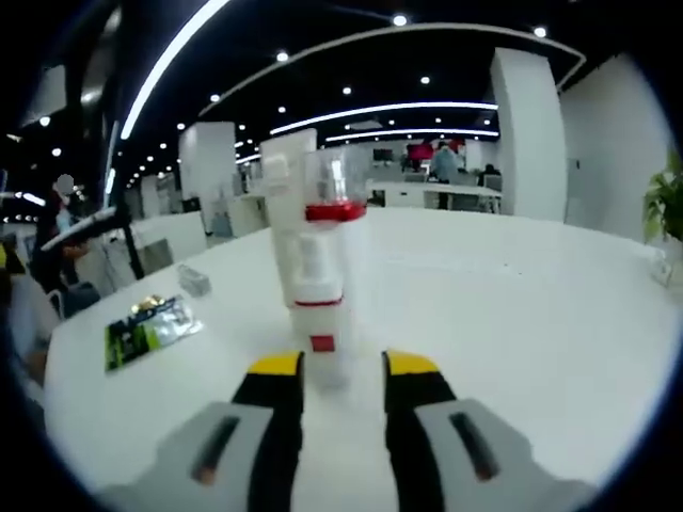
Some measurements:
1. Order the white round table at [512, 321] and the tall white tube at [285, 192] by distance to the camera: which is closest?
tall white tube
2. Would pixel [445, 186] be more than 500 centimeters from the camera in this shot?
no
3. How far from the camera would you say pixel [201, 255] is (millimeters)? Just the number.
504
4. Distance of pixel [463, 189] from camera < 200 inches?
yes
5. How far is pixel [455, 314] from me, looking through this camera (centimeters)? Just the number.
22.7
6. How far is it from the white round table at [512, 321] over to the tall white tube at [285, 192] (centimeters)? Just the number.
26.8
